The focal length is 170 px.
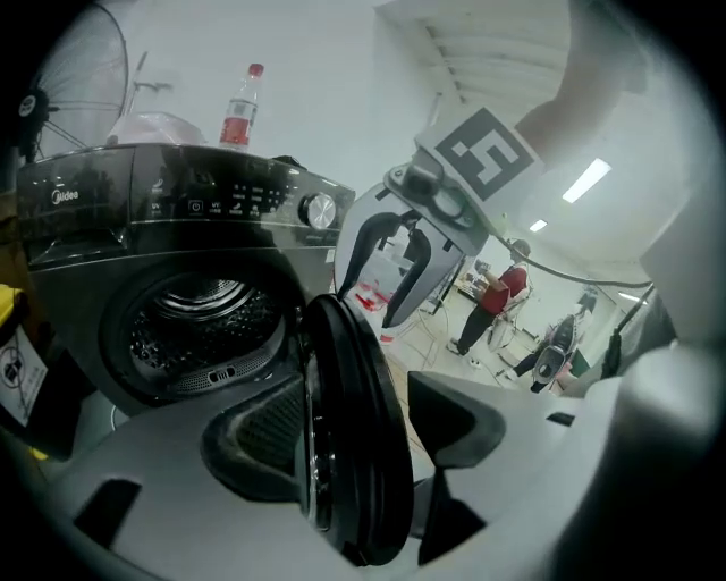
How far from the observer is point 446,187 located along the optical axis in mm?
100

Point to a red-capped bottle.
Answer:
(241, 107)

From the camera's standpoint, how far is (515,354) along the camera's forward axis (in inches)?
84.29

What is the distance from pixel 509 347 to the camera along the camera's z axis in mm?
2222

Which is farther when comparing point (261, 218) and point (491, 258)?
point (491, 258)

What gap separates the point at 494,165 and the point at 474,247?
59 millimetres

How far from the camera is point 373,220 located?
138 mm

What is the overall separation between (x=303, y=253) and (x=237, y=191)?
174 millimetres

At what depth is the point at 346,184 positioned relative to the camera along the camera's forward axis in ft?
3.871

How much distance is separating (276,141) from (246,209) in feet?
2.904

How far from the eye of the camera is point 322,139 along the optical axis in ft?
2.779

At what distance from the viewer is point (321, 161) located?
37.14 inches

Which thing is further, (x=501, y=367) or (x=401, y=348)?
(x=501, y=367)

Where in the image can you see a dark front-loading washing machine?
(170,226)

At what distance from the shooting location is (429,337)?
86.80 inches

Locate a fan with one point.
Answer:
(81, 91)

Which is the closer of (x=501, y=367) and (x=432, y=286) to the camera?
(x=432, y=286)

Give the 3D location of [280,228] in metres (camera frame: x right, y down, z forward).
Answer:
(-0.140, -0.107, 0.271)

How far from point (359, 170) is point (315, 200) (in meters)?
1.192

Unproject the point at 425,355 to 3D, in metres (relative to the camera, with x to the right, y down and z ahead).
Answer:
(0.755, 0.773, 1.869)
